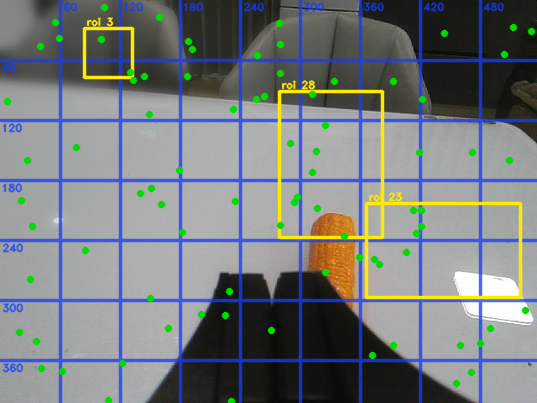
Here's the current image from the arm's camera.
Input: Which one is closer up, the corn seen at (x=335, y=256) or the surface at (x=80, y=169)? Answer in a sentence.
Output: Comparing how far the corn seen at (x=335, y=256) and the surface at (x=80, y=169) are from the camera, the nearer is the corn seen at (x=335, y=256).
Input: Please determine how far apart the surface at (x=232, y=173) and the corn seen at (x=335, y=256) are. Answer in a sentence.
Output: In the real scene, the surface at (x=232, y=173) and the corn seen at (x=335, y=256) are separated by 26.1 centimeters, point to point.
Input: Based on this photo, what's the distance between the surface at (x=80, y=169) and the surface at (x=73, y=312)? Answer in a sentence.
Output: The surface at (x=80, y=169) and the surface at (x=73, y=312) sit about 27.6 centimeters from each other.
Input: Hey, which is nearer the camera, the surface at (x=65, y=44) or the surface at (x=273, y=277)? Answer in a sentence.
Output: Of the surface at (x=65, y=44) and the surface at (x=273, y=277), the lower depth value goes to the surface at (x=273, y=277).
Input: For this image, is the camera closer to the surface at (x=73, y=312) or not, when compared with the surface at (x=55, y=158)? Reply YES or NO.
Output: YES
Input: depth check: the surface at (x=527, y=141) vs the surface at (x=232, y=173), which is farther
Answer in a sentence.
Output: In terms of distance to the camera, between the surface at (x=527, y=141) and the surface at (x=232, y=173) the larger belongs to the surface at (x=527, y=141).
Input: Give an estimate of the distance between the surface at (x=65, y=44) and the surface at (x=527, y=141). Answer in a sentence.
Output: The 3D distance between the surface at (x=65, y=44) and the surface at (x=527, y=141) comes to 113.5 centimeters.
